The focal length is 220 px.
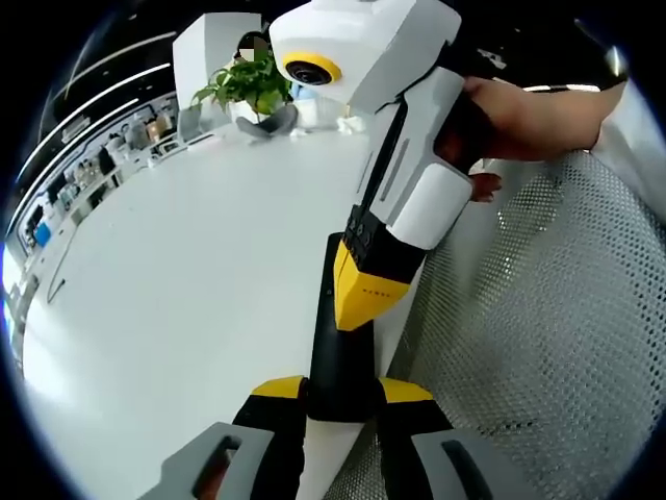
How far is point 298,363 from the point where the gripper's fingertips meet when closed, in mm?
31

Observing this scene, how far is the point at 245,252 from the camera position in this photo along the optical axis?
0.200 metres

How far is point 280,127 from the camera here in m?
0.506

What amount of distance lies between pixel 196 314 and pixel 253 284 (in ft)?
0.193

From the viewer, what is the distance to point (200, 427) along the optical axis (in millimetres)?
93

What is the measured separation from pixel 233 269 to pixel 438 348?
0.607 ft

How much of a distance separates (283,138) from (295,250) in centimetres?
45.2

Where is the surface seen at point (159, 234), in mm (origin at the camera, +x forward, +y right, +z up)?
(230, -266, 49)

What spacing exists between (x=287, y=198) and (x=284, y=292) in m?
0.147

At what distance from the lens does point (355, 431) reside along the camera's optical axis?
0.335 feet

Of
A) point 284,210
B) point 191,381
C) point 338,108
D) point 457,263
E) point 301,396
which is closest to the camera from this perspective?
point 301,396

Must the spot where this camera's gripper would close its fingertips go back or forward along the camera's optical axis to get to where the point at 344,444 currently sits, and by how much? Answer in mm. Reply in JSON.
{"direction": "back", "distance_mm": 28}

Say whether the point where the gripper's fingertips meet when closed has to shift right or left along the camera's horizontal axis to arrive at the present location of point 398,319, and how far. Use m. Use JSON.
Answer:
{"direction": "right", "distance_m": 0.041}

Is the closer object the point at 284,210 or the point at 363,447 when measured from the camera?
the point at 363,447

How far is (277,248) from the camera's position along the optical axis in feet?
0.668

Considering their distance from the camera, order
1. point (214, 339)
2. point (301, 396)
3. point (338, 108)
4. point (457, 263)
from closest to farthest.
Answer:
1. point (301, 396)
2. point (214, 339)
3. point (457, 263)
4. point (338, 108)

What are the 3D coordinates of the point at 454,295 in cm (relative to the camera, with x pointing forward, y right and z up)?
(15.9, 8.7, -2.1)

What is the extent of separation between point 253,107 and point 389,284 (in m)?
0.665

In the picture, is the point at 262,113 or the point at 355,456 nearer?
the point at 355,456

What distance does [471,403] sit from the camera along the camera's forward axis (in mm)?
98

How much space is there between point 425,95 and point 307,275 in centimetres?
15.3

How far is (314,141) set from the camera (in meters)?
0.450

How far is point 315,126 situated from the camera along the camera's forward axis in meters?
0.527

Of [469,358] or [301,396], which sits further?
[469,358]

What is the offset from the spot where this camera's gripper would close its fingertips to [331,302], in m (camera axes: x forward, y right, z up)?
(0.011, -0.006, 0.030)

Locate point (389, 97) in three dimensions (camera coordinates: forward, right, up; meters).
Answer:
(0.088, 0.024, 0.090)

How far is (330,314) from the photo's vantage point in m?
0.130
